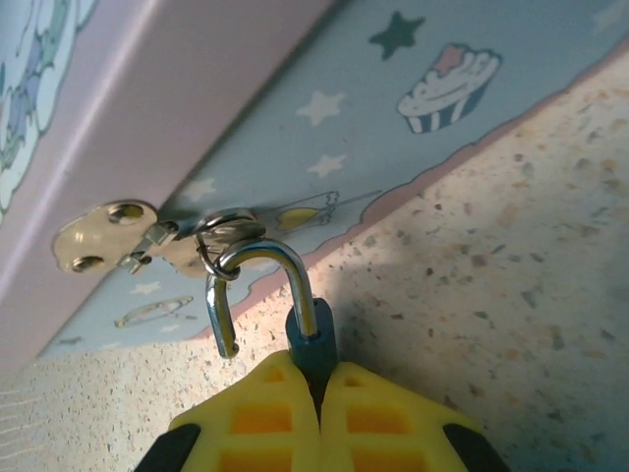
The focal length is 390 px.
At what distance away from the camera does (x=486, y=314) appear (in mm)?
83

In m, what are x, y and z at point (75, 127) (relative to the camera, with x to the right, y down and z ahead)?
(-0.028, -0.013, 0.045)

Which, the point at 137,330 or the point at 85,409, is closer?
the point at 137,330

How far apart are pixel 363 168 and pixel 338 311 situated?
0.048m

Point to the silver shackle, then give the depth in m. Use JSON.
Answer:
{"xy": [306, 311], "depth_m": 0.084}

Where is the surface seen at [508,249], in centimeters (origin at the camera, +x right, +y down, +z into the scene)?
(4.1, 0.2, 8.1)

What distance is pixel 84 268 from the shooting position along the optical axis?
64mm

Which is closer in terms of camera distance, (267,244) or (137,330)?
(267,244)

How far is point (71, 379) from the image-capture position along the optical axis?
250 mm

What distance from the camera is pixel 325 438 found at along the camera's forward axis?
0.200 feet

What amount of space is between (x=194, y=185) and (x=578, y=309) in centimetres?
7.3

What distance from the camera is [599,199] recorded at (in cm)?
7.1

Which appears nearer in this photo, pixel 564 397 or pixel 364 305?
pixel 564 397

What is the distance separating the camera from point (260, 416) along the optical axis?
0.073m

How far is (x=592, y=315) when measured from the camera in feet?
0.231

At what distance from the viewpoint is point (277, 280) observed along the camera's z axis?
11.9 cm

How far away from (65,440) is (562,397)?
29.1cm

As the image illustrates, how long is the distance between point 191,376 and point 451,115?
0.456 ft
